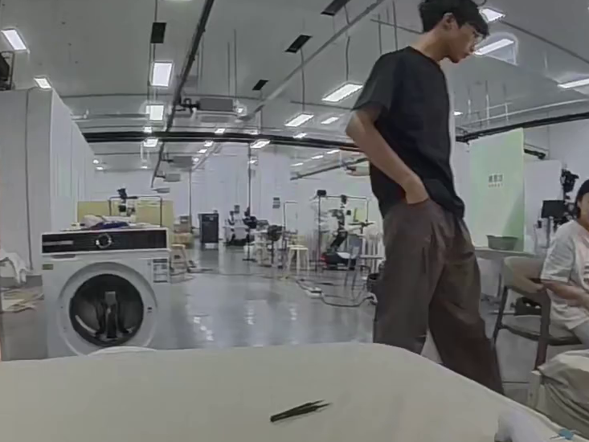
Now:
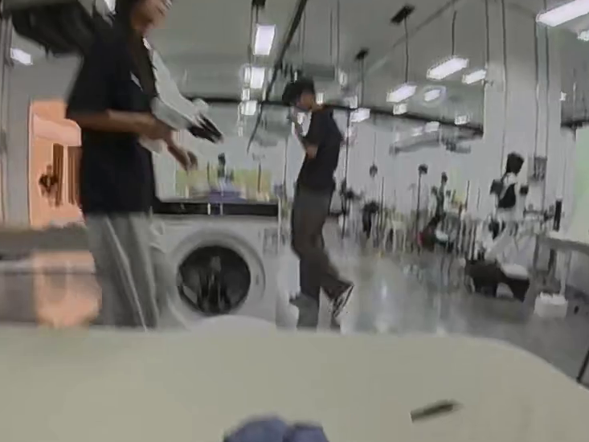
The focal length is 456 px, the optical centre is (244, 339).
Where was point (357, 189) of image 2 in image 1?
[260, 216]
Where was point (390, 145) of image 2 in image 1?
[291, 171]
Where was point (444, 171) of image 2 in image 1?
[344, 192]
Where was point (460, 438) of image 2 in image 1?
[322, 435]
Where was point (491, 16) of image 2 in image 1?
[384, 39]
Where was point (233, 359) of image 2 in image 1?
[102, 381]
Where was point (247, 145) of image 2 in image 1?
[151, 180]
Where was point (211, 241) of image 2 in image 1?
[102, 272]
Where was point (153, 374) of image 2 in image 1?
[20, 401]
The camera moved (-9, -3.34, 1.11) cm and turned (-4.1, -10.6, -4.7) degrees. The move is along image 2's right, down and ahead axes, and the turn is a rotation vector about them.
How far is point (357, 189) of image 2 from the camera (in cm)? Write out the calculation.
Match in image 1: (260, 216)
Lens distortion: too large to triangulate
Estimated depth ≈ 788.1 cm
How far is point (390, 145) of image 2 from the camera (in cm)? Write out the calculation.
Match in image 1: (291, 171)
Lens distortion: too large to triangulate
Estimated depth ≈ 761.2 cm
